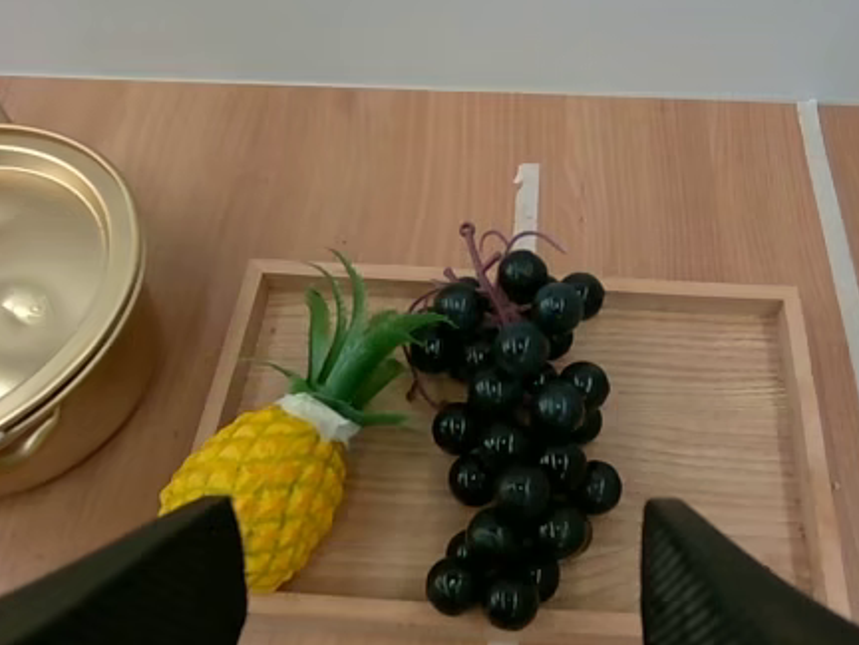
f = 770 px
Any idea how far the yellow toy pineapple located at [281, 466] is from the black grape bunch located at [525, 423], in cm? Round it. 9
